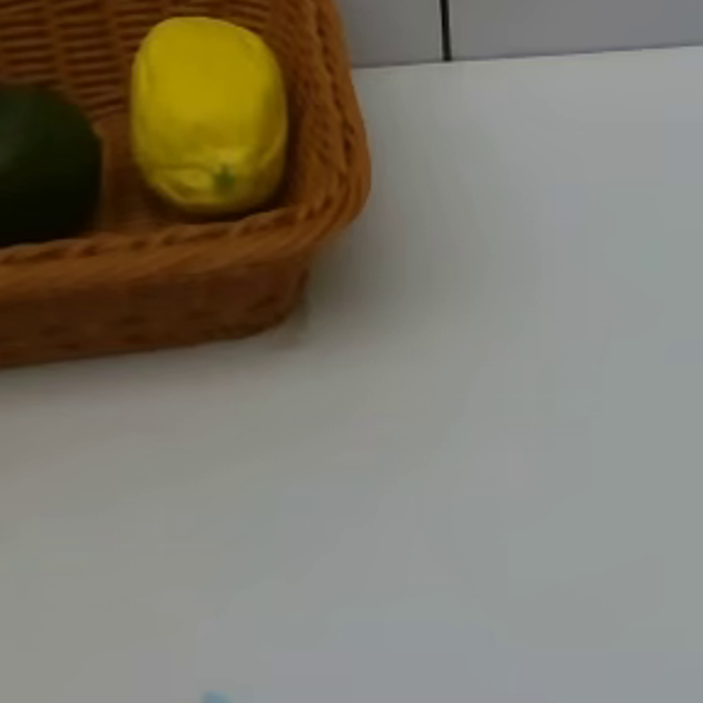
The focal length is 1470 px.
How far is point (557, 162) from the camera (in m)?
0.63
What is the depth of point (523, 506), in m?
0.50
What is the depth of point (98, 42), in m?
0.62
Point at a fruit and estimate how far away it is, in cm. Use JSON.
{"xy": [1, 169], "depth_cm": 52.1}
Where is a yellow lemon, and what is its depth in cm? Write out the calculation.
Pixel: (211, 125)
Endpoints: (133, 115), (286, 115)
Apparent size = 286 - 133 = 153 px
Actual size ≈ 5.6 cm
Distance from the camera = focal length × actual size / apparent size = 1470 × 5.6 / 153 = 53.8 cm
